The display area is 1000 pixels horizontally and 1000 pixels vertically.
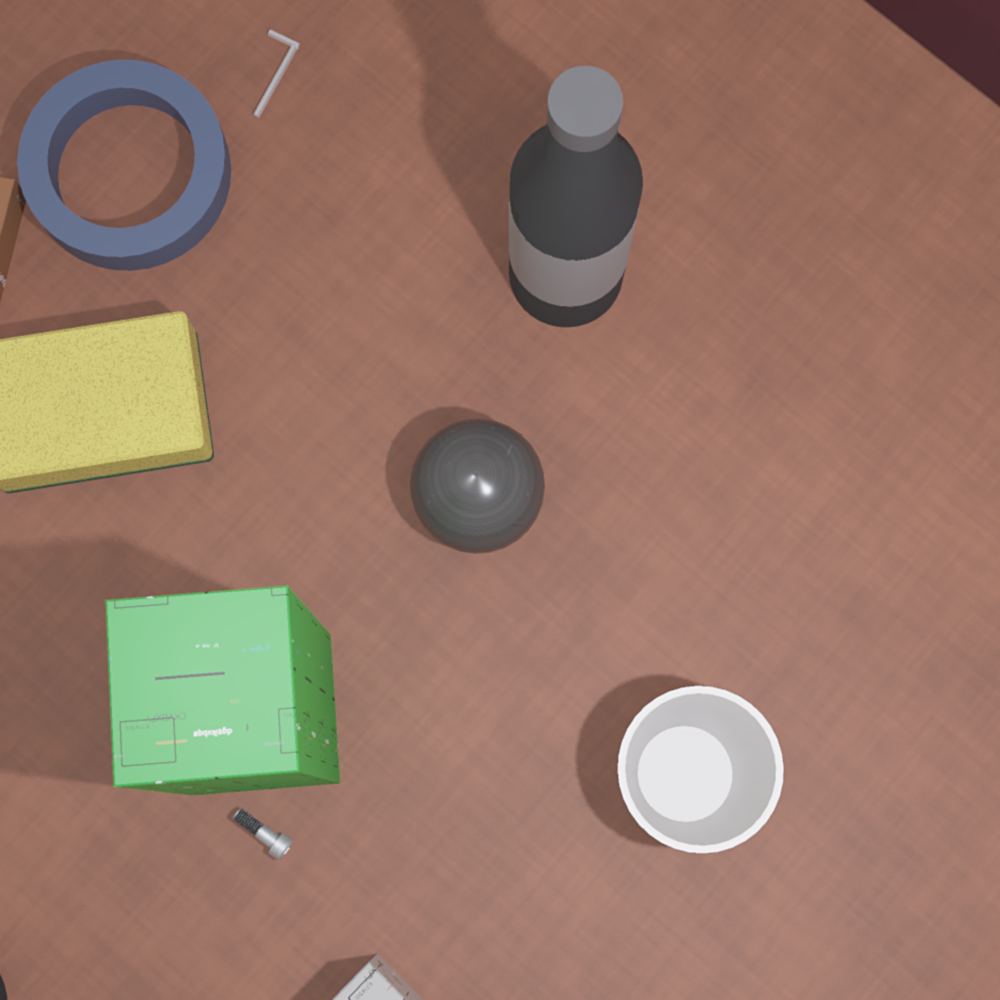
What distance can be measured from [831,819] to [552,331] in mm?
285

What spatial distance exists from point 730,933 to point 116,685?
1.131 feet

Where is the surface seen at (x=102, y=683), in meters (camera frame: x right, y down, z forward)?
(-0.200, 0.092, 0.932)

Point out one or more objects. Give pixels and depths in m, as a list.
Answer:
- bolt (264, 834): 0.909 m

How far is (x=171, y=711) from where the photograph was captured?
0.739 meters

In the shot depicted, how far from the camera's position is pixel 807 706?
3.051 ft

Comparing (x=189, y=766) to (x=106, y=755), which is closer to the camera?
(x=189, y=766)

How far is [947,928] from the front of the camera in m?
0.911

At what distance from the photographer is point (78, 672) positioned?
3.062 ft

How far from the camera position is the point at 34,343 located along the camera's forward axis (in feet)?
3.034

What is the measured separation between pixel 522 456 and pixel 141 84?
28.5 centimetres

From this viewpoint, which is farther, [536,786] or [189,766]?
[536,786]

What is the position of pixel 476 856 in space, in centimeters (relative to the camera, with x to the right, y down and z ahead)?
(-1.2, 17.6, 91.7)

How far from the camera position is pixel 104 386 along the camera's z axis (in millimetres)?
921

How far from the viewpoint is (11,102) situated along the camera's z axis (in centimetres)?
98.6

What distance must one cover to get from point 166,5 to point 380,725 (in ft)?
1.319

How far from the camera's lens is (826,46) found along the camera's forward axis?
3.252ft

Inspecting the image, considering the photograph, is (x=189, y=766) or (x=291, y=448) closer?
(x=189, y=766)
